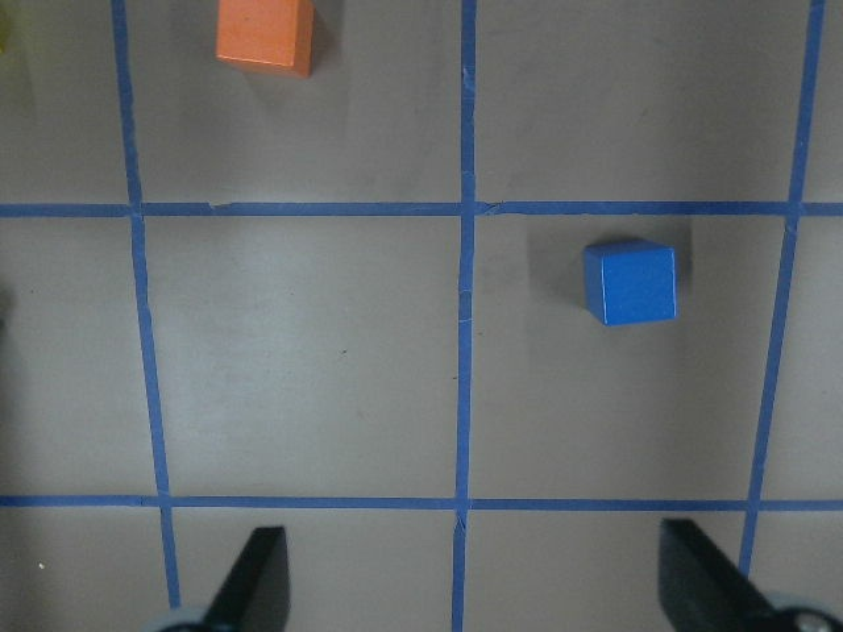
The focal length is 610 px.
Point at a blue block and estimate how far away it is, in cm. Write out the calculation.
Pixel: (630, 275)
Edge pixels: (585, 286), (675, 277)
Size in pixels = √((675 - 585)² + (286 - 277)²) = 90 px
True size ≈ 6.2 cm
Depth = focal length × true size / size in pixels = 610 × 6.2 / 90 = 42.0 cm
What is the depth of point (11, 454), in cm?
50.2
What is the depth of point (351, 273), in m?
0.463
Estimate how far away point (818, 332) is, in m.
0.467
